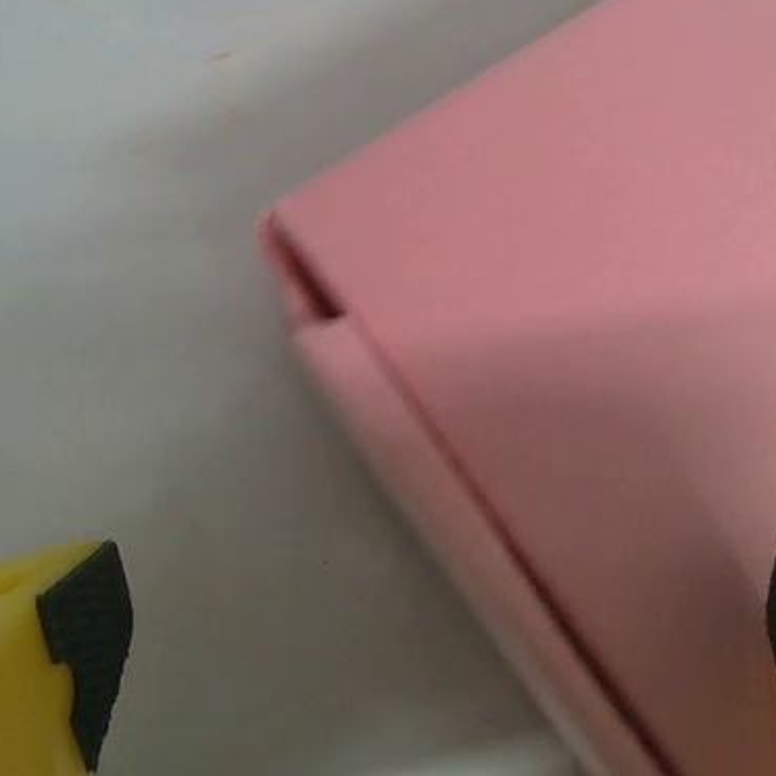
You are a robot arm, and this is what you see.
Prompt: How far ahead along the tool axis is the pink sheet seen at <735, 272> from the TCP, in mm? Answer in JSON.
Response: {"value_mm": 29}

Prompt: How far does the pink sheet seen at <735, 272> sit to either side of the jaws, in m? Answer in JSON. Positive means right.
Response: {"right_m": 0.038}

